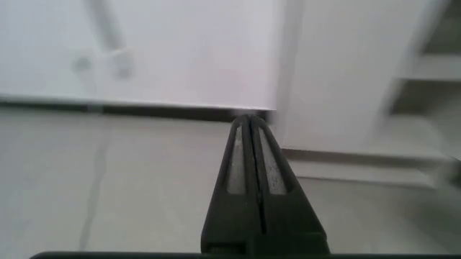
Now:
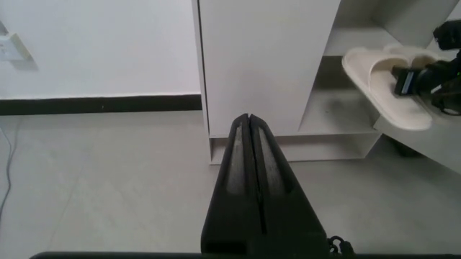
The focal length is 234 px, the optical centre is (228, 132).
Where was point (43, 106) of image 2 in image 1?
[134, 109]
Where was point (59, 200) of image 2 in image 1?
[143, 189]
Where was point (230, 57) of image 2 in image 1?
[315, 78]
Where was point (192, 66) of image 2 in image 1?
[265, 84]
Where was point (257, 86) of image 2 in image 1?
[334, 105]
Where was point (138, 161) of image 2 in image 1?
[209, 164]
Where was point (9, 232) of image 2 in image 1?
[105, 209]
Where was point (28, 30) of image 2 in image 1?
[138, 48]
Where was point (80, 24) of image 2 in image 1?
[178, 45]
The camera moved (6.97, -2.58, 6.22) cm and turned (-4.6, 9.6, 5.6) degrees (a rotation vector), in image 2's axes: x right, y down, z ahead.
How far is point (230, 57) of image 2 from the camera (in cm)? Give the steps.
Same point in image 1: (315, 78)
Lens distortion: small
Corrected for the turn = (315, 78) rotated by (4.6, -9.6, -5.6) degrees = (268, 54)
Disparity in x = 268 - 230 = 38 px
Pixels from centre = 268 - 228 = 40 px
Depth = (focal length * move right - pixels from centre * move ahead) / disparity = (234 * 6.97 - 40 * 6.22) / 38 = (1630.98 - 248.8) / 38 = 1382.18 / 38 = 36.4 cm
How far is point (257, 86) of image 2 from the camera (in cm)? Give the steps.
Same point in image 1: (334, 105)
Lens distortion: small
Corrected for the turn = (334, 105) rotated by (4.6, -9.6, -5.6) degrees = (287, 80)
Disparity in x = 287 - 257 = 30 px
Pixels from centre = 287 - 228 = 59 px
Depth = (focal length * move right - pixels from centre * move ahead) / disparity = (234 * 6.97 - 59 * 6.22) / 30 = (1630.98 - 366.98) / 30 = 1264 / 30 = 42.1 cm
